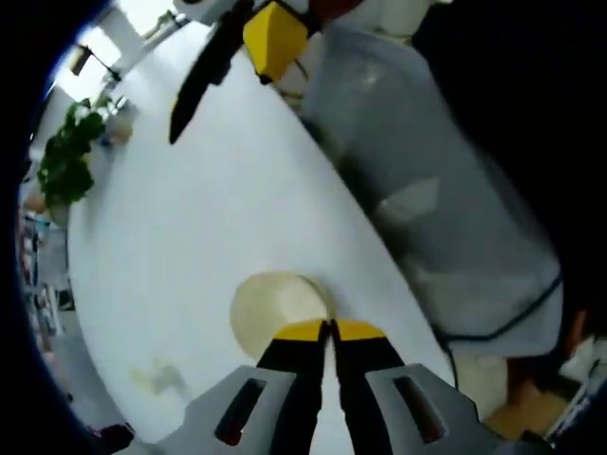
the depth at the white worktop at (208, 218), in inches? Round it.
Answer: Maybe 10 in.
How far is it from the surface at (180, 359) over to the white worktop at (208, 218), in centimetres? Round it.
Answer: They're about 26 cm apart.
